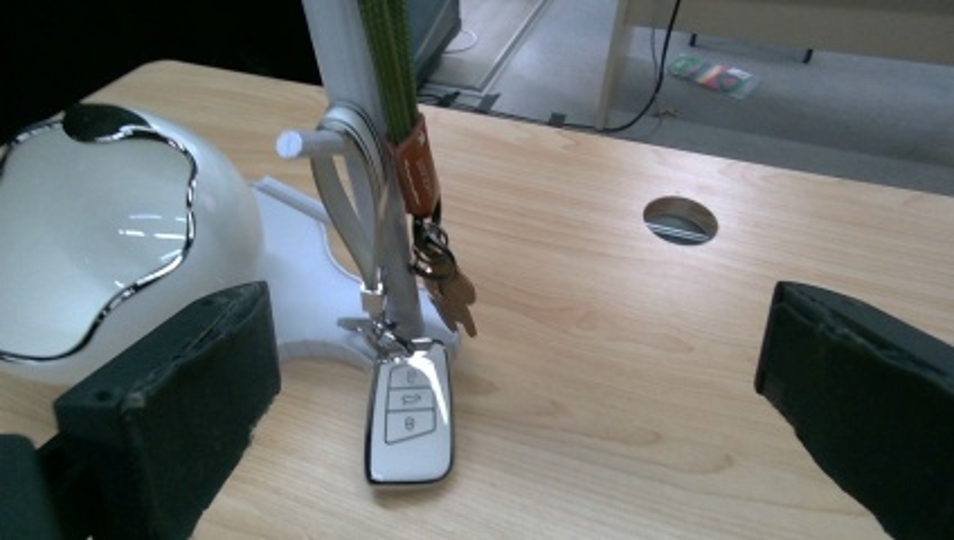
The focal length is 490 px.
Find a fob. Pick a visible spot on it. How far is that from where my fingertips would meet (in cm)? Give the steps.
Where the fingertips would meet: at (514, 298), depth ≈ 11.2 cm
Fob: at (408, 444), depth ≈ 21.4 cm
Forward = object depth - fingertip depth = 21.4 - 11.2 = 10.2 cm
Right of the fingertips ≈ -3.8 cm
Down from the fingertips ≈ 7.0 cm
Distance = √(forward² + right² + down²) = √(10.2² + (-3.8)² + 7.0²) = 12.9 cm
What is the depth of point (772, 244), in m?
0.318
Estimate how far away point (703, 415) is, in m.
0.243
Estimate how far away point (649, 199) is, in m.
0.351
